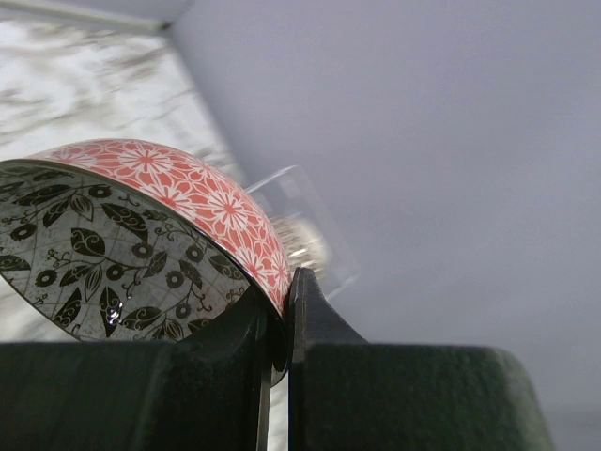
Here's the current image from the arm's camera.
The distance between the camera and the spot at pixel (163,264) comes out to 172 millimetres.
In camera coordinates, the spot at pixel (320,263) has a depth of 358 millimetres.
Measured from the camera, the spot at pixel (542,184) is 512 millimetres away.
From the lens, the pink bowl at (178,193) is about 101 millimetres away.
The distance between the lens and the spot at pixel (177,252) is 169 millimetres.
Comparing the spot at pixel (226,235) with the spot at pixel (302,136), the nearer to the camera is the spot at pixel (226,235).
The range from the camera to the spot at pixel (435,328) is 666 millimetres.
